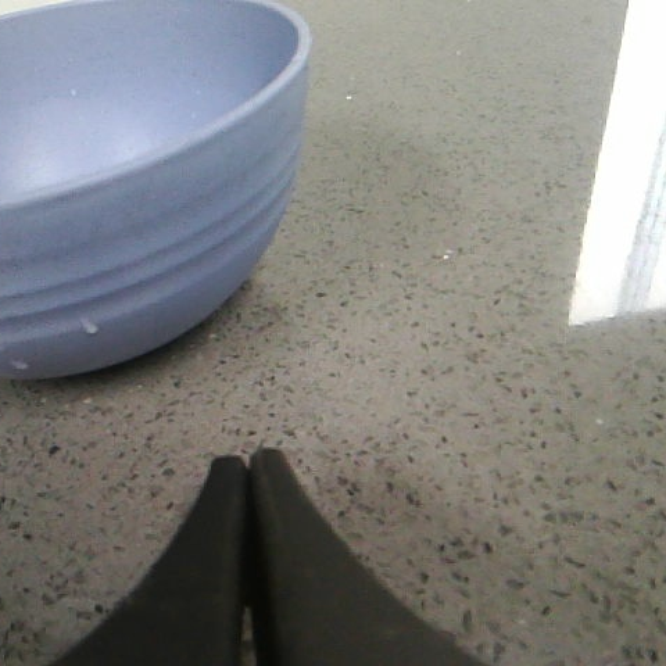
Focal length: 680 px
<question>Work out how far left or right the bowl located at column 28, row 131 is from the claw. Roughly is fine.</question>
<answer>3 inches left.</answer>
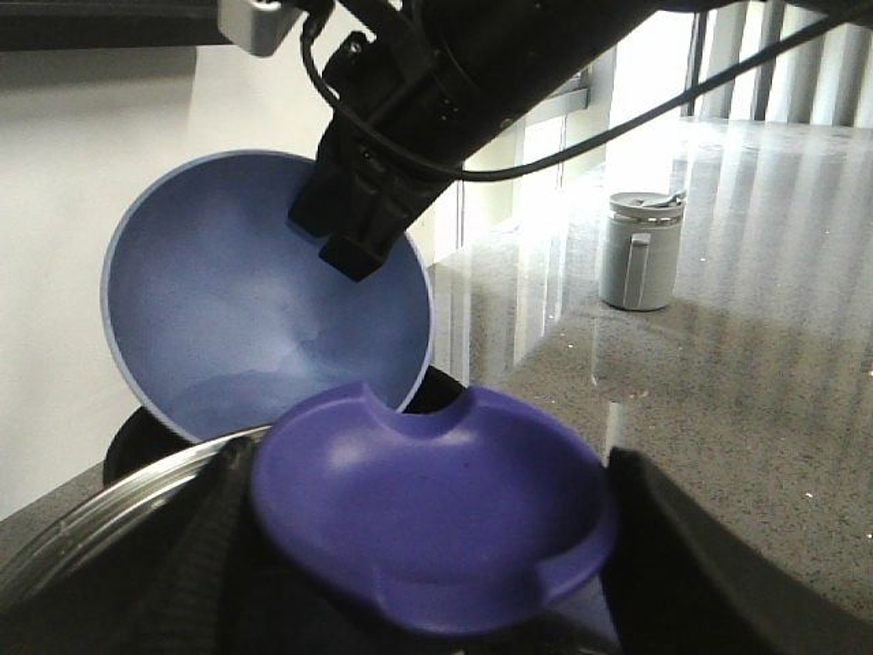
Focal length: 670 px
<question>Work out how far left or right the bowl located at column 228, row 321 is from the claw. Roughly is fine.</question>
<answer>4 inches left.</answer>
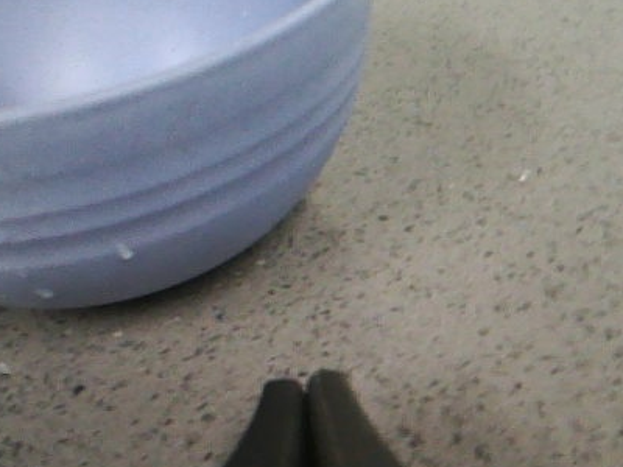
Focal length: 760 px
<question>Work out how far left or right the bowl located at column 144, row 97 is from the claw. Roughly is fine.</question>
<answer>1 inch left.</answer>
